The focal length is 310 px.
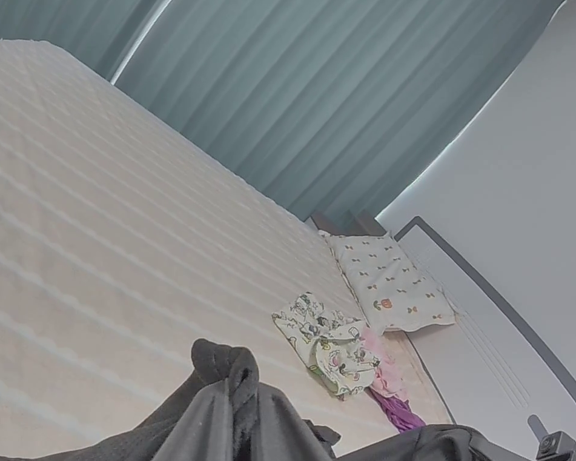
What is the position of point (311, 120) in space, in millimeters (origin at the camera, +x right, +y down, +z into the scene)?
(143, -621, 1738)

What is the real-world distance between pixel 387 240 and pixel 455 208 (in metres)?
0.413

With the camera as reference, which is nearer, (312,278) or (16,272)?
(16,272)

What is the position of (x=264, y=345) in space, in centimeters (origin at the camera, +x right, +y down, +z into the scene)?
(-4.3, 23.5, 62.1)

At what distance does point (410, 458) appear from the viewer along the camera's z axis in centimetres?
23.2

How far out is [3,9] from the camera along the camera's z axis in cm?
105.0

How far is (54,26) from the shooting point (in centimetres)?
118.8

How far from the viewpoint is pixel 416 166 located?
2.006 meters

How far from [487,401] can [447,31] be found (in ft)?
6.206

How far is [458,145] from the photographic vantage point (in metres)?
1.872

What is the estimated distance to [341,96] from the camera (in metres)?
1.698

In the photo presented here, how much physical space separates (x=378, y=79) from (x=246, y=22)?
31.39 inches

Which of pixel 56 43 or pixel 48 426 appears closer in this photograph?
pixel 48 426

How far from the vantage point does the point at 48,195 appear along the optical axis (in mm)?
447

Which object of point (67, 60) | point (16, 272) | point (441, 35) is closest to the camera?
point (16, 272)

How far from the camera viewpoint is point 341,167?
191.9 cm

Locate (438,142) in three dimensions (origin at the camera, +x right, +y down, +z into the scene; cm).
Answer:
(98.7, -56.5, 194.4)

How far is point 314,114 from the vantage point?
1.723 metres

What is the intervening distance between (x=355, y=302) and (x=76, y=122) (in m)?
1.174

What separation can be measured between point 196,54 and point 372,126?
1073mm

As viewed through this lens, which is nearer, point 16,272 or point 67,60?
point 16,272

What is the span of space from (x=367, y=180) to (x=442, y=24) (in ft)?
3.465

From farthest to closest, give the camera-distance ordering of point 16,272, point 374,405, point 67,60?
point 67,60, point 374,405, point 16,272
